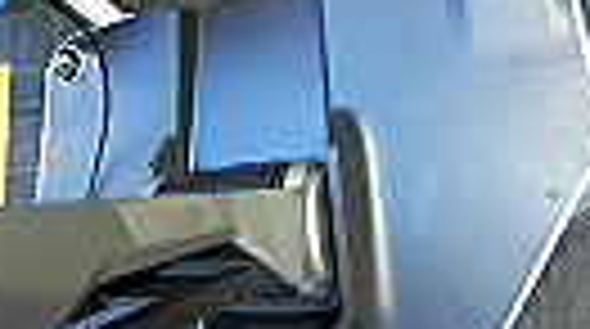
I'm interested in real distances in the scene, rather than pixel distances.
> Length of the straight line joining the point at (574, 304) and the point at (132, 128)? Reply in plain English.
The 3D distance between the point at (574, 304) and the point at (132, 128) comes to 0.658 meters.
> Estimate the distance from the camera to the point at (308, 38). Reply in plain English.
In this image, the depth of the point at (308, 38) is roughly 0.481 meters.
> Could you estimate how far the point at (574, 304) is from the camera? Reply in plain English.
Measured from the camera, the point at (574, 304) is 0.582 meters away.
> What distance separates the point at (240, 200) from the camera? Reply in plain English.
The camera is separated from the point at (240, 200) by 0.256 meters.
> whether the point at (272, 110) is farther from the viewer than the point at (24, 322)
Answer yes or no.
yes
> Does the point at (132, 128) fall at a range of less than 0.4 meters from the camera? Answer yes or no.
no
